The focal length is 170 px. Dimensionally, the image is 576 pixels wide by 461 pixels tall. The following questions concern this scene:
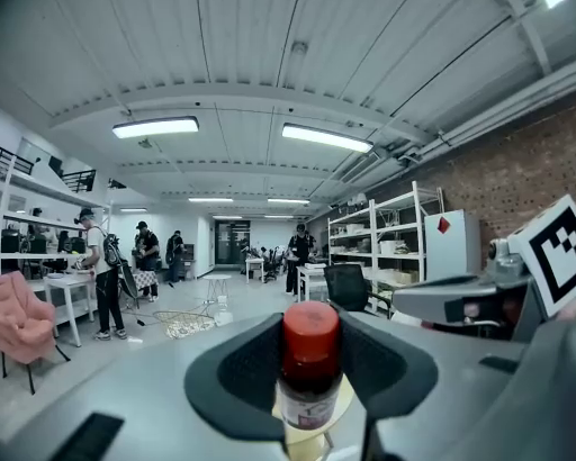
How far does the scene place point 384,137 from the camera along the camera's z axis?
7.555 ft

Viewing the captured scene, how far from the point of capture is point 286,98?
1.576 metres

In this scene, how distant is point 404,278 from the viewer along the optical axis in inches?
80.41

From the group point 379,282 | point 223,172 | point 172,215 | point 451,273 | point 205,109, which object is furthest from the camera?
point 172,215

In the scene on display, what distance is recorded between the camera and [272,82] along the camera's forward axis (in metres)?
1.526

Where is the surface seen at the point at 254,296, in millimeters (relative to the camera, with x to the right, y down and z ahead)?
(-817, 1587, 3941)

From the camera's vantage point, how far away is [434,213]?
208.6 centimetres

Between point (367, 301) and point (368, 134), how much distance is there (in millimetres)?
2455

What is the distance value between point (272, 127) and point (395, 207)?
8.070 ft

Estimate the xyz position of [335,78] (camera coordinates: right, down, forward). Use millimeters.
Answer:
(478, -1653, 1413)

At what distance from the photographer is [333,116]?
2.007m

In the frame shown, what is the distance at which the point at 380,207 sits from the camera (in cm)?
265.0

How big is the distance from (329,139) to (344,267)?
1596 mm

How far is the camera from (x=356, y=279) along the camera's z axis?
1.784m

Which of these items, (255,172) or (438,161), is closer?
(438,161)

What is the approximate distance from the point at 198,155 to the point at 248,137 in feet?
3.925

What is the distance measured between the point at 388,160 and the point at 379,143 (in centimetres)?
33.2

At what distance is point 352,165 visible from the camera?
3.208m

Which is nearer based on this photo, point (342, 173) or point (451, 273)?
point (451, 273)

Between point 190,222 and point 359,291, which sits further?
point 190,222

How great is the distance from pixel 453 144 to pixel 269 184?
13.326ft

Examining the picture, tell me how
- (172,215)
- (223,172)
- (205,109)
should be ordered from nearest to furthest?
(205,109)
(223,172)
(172,215)

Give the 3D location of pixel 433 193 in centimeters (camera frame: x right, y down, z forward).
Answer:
(211.4, -54.3, 193.9)
